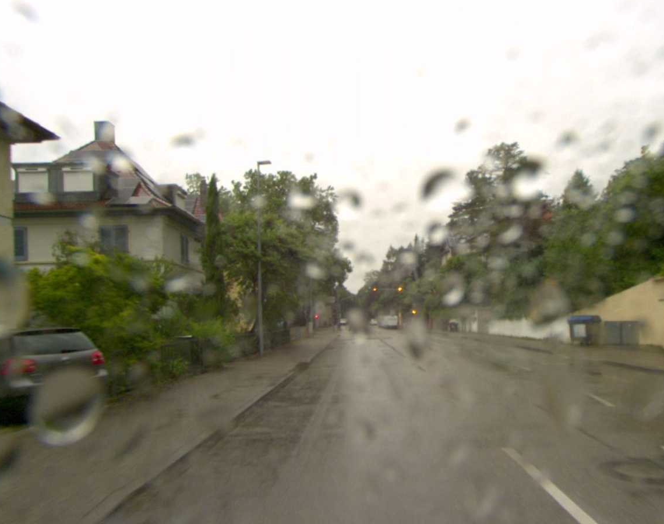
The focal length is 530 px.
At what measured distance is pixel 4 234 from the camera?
13460 mm

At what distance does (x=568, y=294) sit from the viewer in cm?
2596

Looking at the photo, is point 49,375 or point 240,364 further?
point 240,364

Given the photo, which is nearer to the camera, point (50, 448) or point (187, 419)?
point (50, 448)

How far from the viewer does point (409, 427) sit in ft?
27.5

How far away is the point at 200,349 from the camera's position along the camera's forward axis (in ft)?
51.7

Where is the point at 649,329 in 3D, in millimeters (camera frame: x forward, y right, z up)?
(22856, 14440, -3068)

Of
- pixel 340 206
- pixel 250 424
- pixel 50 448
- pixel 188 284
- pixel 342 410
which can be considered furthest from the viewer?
pixel 340 206

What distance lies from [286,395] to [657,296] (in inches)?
754

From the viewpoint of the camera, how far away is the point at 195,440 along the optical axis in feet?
24.3

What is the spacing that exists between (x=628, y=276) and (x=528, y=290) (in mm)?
8978

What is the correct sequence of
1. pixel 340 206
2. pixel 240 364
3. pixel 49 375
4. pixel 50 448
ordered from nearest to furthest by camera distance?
pixel 50 448, pixel 49 375, pixel 240 364, pixel 340 206

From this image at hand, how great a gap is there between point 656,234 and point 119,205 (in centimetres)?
2377

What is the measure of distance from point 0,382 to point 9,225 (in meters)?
7.30

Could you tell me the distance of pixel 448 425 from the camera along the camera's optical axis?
8436mm

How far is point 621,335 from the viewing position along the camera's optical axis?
23790mm

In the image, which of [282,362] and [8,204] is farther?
[282,362]

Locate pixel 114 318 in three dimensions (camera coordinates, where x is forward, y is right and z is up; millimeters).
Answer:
(10741, -4247, -1168)

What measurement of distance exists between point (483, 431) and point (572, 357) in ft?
54.7

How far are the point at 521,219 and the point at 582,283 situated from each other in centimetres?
3460

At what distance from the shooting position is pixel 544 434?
7.48 m

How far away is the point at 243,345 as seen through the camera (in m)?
20.7

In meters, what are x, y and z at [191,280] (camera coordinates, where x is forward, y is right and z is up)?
(27.46, -6.97, -1.08)
